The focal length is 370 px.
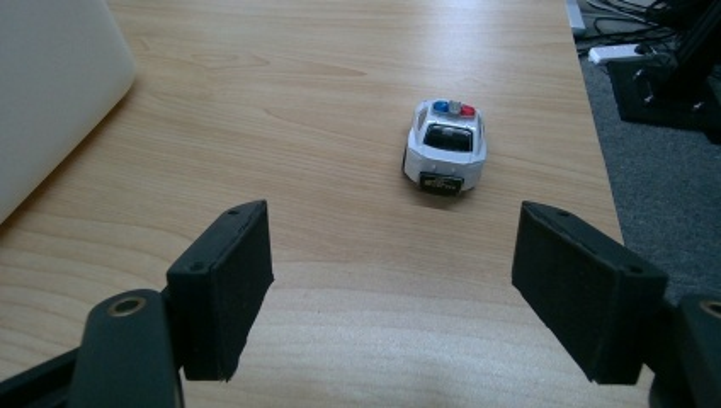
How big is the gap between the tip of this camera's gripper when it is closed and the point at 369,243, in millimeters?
72

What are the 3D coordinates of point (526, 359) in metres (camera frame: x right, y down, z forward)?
(0.068, 0.064, 0.151)

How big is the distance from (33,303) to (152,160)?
9.1 centimetres

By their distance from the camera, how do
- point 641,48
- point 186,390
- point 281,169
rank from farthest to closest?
point 641,48
point 281,169
point 186,390

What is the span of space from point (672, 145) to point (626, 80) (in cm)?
28.4

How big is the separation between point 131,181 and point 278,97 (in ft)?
0.338

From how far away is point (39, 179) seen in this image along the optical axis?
0.637ft

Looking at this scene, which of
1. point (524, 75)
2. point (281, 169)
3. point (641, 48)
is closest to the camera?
point (281, 169)

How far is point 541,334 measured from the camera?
0.515ft

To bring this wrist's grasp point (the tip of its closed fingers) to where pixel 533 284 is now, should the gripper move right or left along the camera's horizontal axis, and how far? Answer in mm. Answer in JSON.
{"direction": "right", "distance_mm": 34}

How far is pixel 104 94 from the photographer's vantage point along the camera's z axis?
8.81 inches

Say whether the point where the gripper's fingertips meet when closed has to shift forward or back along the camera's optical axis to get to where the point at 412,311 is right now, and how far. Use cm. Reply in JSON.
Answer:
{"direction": "forward", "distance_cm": 5.0}

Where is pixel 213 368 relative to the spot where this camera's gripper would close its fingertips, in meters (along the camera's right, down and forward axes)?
(-0.036, 0.024, -0.043)

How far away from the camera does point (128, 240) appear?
18.6 centimetres

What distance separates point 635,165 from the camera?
3.468ft

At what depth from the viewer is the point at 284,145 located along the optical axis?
223 mm

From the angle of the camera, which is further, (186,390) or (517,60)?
(517,60)

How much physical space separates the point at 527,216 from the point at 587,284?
2.3cm

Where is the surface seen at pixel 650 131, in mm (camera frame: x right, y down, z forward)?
(899, -222, 1134)

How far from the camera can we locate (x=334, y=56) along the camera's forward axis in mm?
276

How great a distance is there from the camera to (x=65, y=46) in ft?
0.634

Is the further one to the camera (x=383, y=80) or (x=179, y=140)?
(x=383, y=80)

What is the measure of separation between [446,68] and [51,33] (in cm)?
23.3

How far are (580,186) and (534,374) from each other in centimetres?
10.9

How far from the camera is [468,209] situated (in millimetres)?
194

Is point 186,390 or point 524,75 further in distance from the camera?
point 524,75

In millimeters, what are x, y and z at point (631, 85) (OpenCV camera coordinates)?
(911, -394, 1229)
